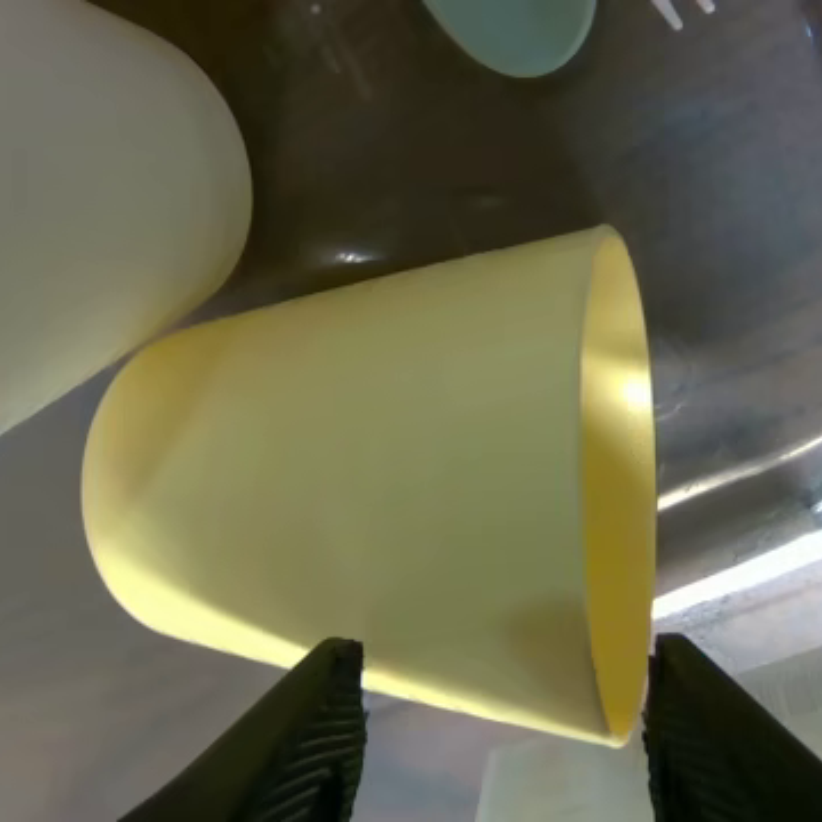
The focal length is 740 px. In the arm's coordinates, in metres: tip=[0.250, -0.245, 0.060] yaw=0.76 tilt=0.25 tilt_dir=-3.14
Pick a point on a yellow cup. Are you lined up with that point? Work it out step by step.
Yellow cup: at (368, 476)
Where the gripper would land: (480, 674)
Gap right in the image ≈ -0.014 m
Gap up in the image ≈ 0.027 m
Image right, in the arm's axes = (cos(yaw), sin(yaw)) = (cos(0.76), sin(0.76)) = (0.725, 0.689)
Image up, in the arm's axes = (-sin(yaw), cos(yaw)) = (-0.689, 0.725)
Move = gap right · image right + gap up · image up = -0.014 · (0.725, 0.689) + 0.027 · (-0.689, 0.725) = (-0.029, 0.010) m
Target = tip + move = (0.250, -0.245) + (-0.029, 0.010) = (0.221, -0.235) m
Distance to move = √((-0.029)² + 0.010²) = 0.031 m
Lined up (within 0.02 m)? 0.031 ≥ 0.02, so no
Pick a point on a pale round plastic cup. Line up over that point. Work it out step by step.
Pale round plastic cup: at (3, 163)
Where the gripper would land: (480, 674)
Gap right in the image ≈ -0.047 m
Gap up in the image ≈ 0.062 m
Image right, in the arm's axes = (cos(yaw), sin(yaw)) = (cos(0.76), sin(0.76)) = (0.725, 0.689)
Image up, in the arm's axes = (-sin(yaw), cos(yaw)) = (-0.689, 0.725)
Move = gap right · image right + gap up · image up = -0.047 · (0.725, 0.689) + 0.062 · (-0.689, 0.725) = (-0.077, 0.013) m
Target = tip + move = (0.250, -0.245) + (-0.077, 0.013) = (0.173, -0.232) m
Distance to move = √((-0.077)² + 0.013²) = 0.078 m
Lined up to begin with (within 0.02 m)? 0.078 ≥ 0.02, so no
